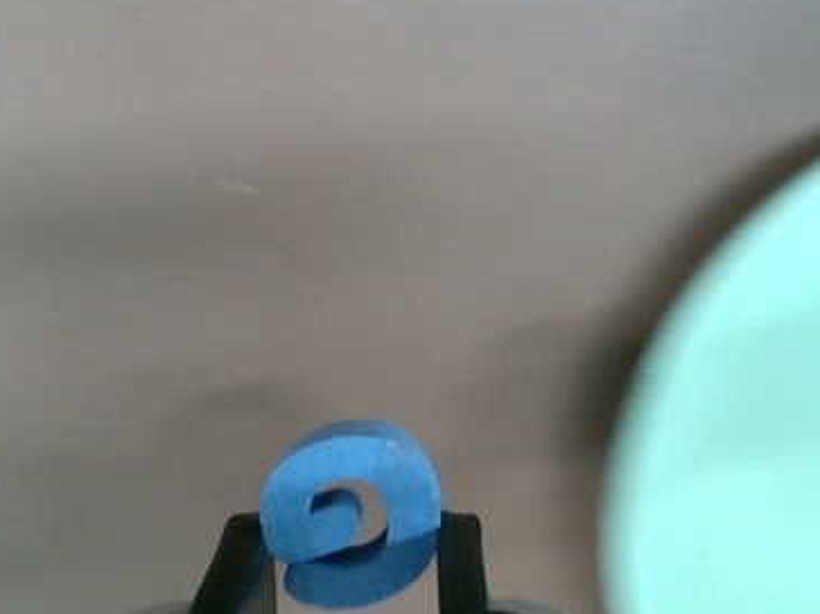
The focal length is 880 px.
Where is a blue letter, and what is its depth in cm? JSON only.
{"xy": [346, 511], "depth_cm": 14.9}
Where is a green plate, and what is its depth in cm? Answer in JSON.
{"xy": [812, 443], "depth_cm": 21.7}
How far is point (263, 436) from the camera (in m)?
0.219
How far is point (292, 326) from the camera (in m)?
0.213
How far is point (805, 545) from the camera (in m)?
0.222
